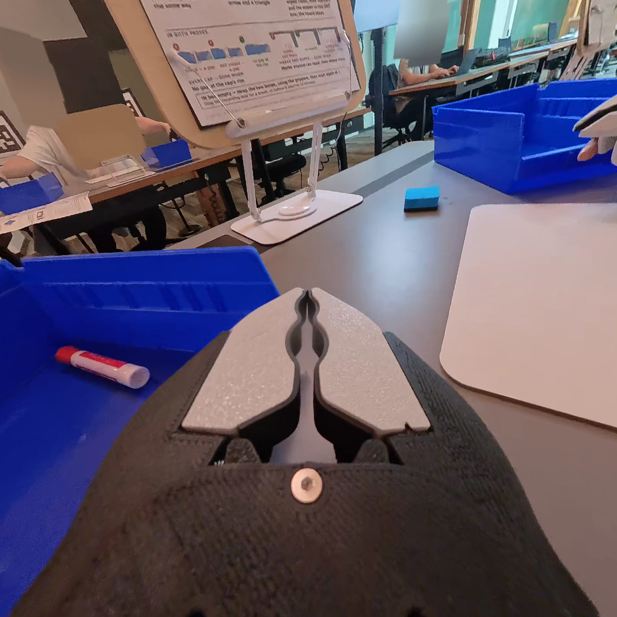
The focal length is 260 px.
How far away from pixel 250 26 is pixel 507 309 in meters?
0.443

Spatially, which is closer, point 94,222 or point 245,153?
point 245,153

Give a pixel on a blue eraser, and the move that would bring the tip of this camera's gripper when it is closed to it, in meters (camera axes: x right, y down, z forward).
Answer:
(421, 198), offset (0.172, -0.158, 0.249)

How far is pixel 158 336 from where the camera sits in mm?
251

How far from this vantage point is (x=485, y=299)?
0.234 m

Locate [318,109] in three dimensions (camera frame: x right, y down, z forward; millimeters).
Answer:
(15, -292, 380)

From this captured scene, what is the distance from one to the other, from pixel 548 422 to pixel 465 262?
17.7 cm

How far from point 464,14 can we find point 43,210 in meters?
6.003

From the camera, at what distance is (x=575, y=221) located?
30.0cm

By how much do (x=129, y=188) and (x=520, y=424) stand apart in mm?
1602

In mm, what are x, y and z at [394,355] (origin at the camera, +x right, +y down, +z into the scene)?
(28, 16, 86)

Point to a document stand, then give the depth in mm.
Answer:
(293, 213), 471 mm

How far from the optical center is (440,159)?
1.842ft

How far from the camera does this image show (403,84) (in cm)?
331.2

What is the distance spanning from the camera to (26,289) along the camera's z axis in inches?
10.35

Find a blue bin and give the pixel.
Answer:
[100,300]

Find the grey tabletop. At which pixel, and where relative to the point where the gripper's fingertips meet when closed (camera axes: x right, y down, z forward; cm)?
(384,267), offset (9.0, -4.0, 16.1)

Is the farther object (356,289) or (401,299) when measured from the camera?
(356,289)

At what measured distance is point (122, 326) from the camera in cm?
25.7

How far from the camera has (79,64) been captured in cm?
108.7

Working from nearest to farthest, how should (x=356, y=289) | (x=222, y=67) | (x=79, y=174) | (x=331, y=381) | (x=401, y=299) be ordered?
1. (x=331, y=381)
2. (x=401, y=299)
3. (x=356, y=289)
4. (x=222, y=67)
5. (x=79, y=174)

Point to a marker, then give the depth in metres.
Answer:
(102,366), 0.228 metres
